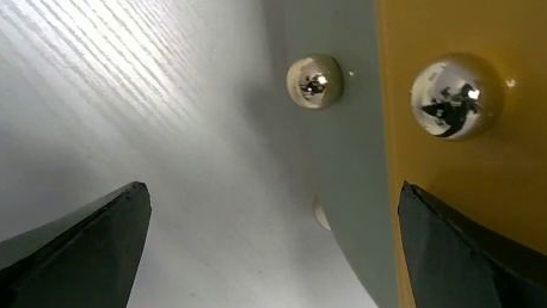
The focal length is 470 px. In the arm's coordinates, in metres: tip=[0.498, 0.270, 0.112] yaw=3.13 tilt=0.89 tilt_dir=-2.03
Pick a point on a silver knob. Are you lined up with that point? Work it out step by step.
Silver knob: at (314, 78)
Spot straight below the gripper: (192, 157)
Gap right in the image ≈ 0.030 m
Gap up in the image ≈ 0.037 m
Image right, in the arm's axes = (cos(yaw), sin(yaw)) = (cos(3.13), sin(3.13)) = (-1.000, 0.012)
Image up, in the arm's axes = (-sin(yaw), cos(yaw)) = (-0.012, -1.000)
Move = gap right × image right + gap up × image up = 0.030 × (-1.000, 0.012) + 0.037 × (-0.012, -1.000) = (-0.030, -0.037) m
Goal = tip + move = (0.498, 0.270) + (-0.030, -0.037) = (0.468, 0.233) m
Distance to move = √((-0.030)² + (-0.037)²) = 0.048 m
Lined up (within 0.02 m)? 0.048 ≥ 0.02, so no
